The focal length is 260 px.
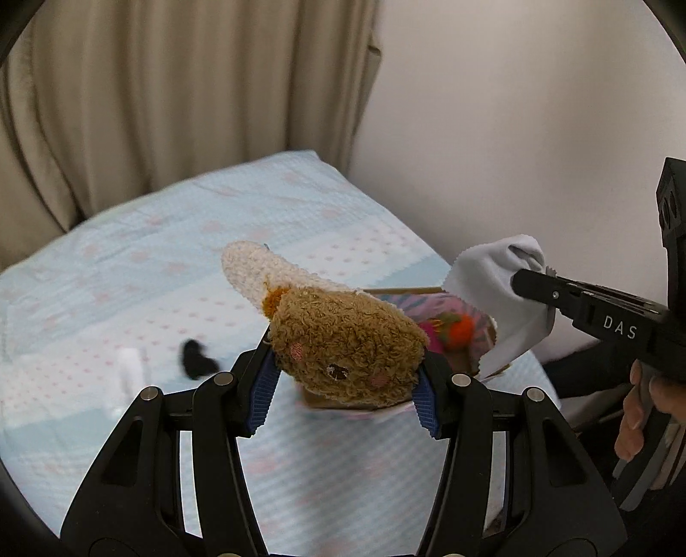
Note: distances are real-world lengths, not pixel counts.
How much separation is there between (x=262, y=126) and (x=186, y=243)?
468 millimetres

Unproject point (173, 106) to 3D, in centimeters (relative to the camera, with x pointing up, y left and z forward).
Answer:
(44.0, 46.5, 51.8)

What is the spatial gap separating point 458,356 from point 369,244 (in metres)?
0.31

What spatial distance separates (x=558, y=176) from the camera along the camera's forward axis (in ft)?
1.27

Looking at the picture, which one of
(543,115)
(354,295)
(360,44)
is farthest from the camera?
(360,44)

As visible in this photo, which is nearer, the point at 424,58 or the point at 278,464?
the point at 278,464

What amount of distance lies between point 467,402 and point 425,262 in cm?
54.2

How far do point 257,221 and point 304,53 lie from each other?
0.57m

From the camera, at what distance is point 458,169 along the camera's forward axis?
24.07 inches

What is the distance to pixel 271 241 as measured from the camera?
0.56 m

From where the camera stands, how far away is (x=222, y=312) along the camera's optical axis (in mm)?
433

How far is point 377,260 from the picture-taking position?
0.56m

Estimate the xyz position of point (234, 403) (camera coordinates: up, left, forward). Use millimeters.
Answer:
(-43, 33, 69)

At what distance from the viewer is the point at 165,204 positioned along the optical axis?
563mm

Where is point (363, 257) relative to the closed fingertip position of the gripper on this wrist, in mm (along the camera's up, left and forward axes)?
(53, -48, 433)

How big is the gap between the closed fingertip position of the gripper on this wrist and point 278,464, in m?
0.29

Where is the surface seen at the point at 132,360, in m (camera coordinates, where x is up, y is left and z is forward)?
(-0.165, 0.365, 0.332)

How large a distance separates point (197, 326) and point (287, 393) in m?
0.20

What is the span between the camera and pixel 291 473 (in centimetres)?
27.1

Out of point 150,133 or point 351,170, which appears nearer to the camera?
point 150,133

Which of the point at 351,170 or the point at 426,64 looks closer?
the point at 426,64

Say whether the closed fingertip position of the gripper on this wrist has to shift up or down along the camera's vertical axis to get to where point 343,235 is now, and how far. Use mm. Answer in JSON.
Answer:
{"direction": "up", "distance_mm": 104}

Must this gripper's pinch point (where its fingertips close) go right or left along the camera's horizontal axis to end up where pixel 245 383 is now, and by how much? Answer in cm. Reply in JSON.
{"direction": "left", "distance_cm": 3.1}

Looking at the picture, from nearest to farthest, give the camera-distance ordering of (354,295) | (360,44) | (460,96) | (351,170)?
(354,295)
(460,96)
(360,44)
(351,170)

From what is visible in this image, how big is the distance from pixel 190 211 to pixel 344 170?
609 mm

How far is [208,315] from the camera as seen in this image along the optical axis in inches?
16.68

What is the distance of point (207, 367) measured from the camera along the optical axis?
36.0 centimetres
